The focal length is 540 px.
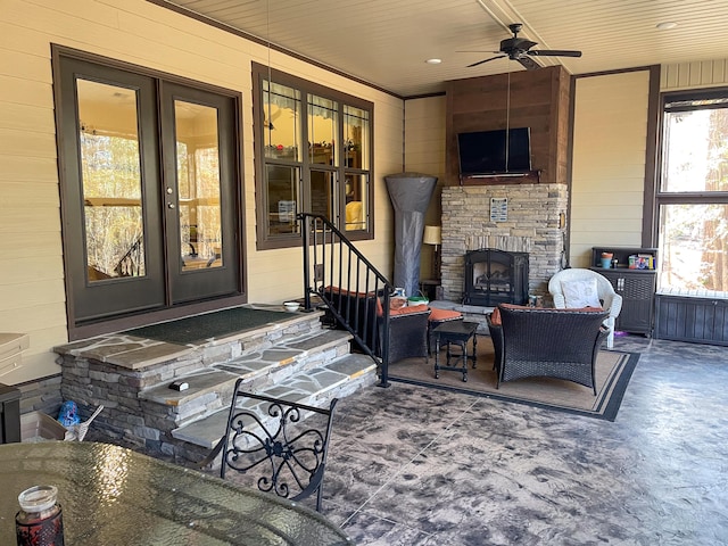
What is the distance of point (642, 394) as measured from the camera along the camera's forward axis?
471 cm

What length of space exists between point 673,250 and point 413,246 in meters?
3.43

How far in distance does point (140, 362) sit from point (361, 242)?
442cm

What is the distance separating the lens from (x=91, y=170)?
165 inches

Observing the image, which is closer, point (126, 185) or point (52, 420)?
point (52, 420)

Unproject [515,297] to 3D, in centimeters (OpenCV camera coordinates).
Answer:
(201, 32, 714)

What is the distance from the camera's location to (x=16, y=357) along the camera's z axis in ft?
9.16

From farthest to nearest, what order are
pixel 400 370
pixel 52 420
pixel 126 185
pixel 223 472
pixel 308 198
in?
pixel 308 198
pixel 400 370
pixel 126 185
pixel 52 420
pixel 223 472

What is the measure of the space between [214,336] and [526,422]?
2.48 metres

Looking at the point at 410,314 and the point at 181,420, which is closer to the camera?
the point at 181,420

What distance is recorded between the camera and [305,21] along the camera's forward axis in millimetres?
5094

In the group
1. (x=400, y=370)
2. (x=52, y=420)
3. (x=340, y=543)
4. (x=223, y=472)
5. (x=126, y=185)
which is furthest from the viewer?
(x=400, y=370)

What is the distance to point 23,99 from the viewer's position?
3.63m

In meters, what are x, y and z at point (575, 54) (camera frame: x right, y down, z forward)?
(1.95, -2.02, 4.96)

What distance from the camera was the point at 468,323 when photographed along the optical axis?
540 cm

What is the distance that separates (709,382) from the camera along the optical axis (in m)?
5.00

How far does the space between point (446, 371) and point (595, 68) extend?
14.6 feet

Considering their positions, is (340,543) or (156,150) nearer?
(340,543)

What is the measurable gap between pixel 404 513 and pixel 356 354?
8.15 ft

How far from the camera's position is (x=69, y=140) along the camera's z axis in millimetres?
3992

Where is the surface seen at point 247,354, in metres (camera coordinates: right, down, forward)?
(-0.95, 0.66, 4.38)

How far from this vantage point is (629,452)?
3.56 m

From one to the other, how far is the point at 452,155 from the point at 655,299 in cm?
323
